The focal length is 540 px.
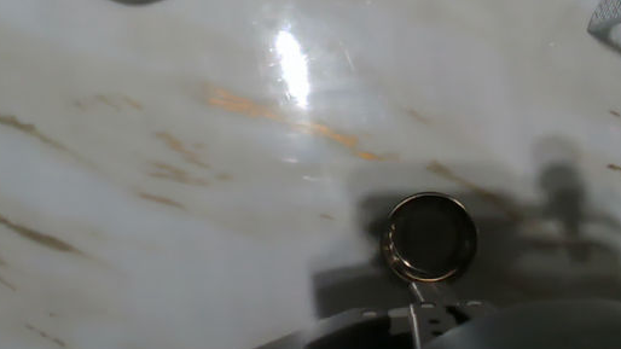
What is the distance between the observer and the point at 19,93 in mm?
348

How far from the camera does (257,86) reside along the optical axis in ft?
1.135

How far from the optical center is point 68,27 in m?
0.345

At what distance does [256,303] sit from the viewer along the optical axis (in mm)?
356

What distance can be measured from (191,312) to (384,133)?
169mm

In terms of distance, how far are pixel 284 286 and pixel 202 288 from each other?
53 millimetres

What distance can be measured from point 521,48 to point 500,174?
0.265ft

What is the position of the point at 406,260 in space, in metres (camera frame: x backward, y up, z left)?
(-0.350, -0.055, -0.062)

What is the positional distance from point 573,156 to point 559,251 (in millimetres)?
62

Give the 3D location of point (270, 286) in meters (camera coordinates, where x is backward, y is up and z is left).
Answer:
(-0.355, -0.073, 0.026)

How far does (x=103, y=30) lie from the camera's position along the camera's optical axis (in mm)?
345

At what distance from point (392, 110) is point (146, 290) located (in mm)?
194

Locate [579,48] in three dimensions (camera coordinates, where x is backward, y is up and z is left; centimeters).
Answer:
(-34.0, 8.0, -17.1)

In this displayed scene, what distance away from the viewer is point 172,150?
35.0 centimetres

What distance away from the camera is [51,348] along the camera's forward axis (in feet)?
1.185

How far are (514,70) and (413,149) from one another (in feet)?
0.265

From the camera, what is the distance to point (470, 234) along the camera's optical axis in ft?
1.133

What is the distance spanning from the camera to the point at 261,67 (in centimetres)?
34.5
